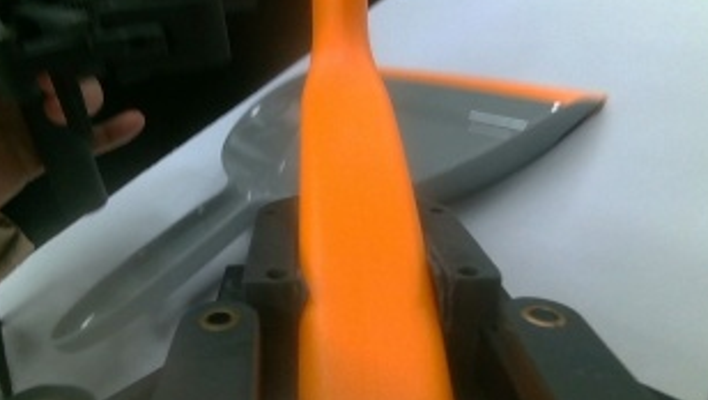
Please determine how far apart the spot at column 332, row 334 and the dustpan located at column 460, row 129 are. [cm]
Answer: 20.7
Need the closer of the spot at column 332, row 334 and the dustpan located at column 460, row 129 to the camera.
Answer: spot at column 332, row 334
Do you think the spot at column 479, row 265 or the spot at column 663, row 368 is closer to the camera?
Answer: spot at column 479, row 265
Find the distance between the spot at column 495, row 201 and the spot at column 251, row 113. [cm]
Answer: 16.0
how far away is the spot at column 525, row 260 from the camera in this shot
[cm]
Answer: 19.1
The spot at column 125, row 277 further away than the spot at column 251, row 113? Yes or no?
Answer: no
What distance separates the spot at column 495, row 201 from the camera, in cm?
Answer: 22.1
